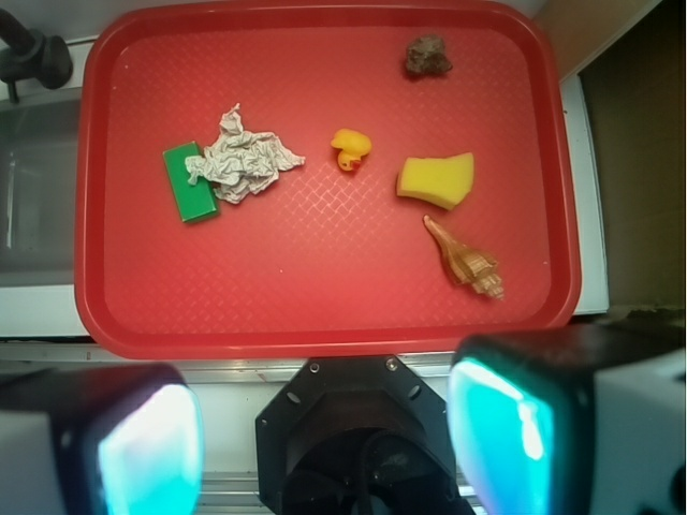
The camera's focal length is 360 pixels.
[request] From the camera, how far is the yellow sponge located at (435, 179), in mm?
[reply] Around 295 mm.
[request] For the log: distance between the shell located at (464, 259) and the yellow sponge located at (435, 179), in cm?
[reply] Around 7.1 cm.
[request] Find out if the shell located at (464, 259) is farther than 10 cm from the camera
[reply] Yep.
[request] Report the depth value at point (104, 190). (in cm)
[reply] Around 30.4 cm.
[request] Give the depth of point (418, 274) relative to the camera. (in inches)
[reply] Around 12.0 in.
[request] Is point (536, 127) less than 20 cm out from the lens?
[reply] Nope.
